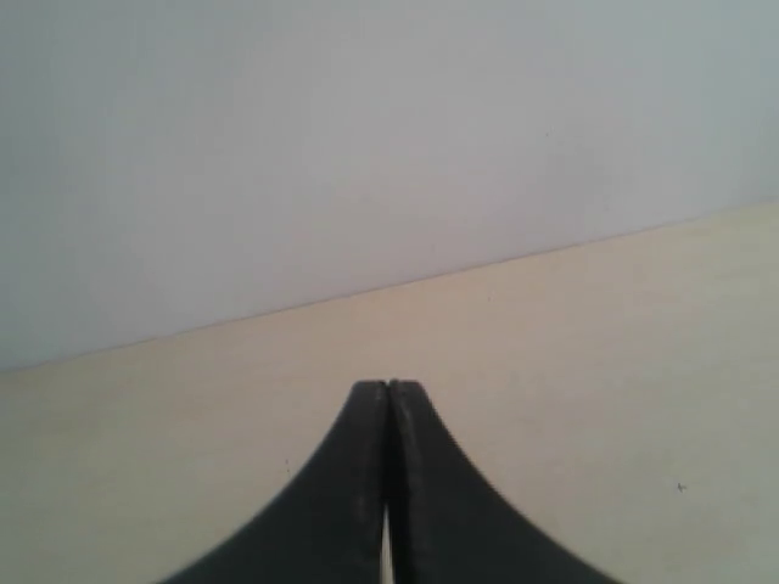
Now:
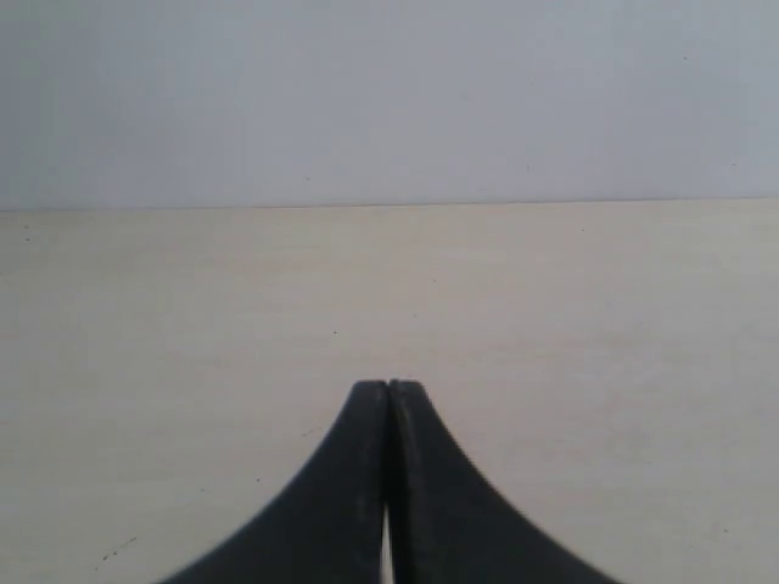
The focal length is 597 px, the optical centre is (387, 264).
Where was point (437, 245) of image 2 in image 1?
[365, 342]
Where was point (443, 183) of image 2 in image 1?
[362, 276]
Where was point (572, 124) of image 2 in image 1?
[464, 208]
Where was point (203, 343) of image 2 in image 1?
[170, 499]
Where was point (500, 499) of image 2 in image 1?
on the gripper
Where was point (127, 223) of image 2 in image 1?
[75, 374]
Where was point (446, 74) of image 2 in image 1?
[345, 189]
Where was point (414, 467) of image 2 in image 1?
on the gripper
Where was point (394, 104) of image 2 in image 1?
[305, 221]
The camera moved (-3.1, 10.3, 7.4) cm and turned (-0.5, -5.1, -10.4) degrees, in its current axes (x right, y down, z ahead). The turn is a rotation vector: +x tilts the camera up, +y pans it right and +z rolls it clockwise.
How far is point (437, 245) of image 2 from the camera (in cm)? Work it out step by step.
Same point in image 1: (365, 342)
Lens distortion: small
With the camera's turn undone = (365, 342) rotated by (0.5, 5.1, 10.4) degrees = (405, 336)
Disparity in y = 336 − 245 = 91 px
Pixels from centre = 336 − 264 = 72 px
Depth = (focal length × move down − pixels from centre × move ahead) ÷ disparity = (597 × 10.3 − 72 × 7.4) ÷ 91 = (6149.1 − 532.8) ÷ 91 = 5616.3 ÷ 91 = 61.7 cm
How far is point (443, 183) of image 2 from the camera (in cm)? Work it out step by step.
Same point in image 1: (362, 276)
Lens distortion: small
With the camera's turn undone = (362, 276) rotated by (0.5, 5.1, 10.4) degrees = (414, 271)
Disparity in y = 271 − 183 = 88 px
Pixels from centre = 271 − 264 = 7 px
Depth = (focal length × move down − pixels from centre × move ahead) ÷ disparity = (597 × 10.3 − 7 × 7.4) ÷ 88 = (6149.1 − 51.8) ÷ 88 = 6097.3 ÷ 88 = 69.3 cm
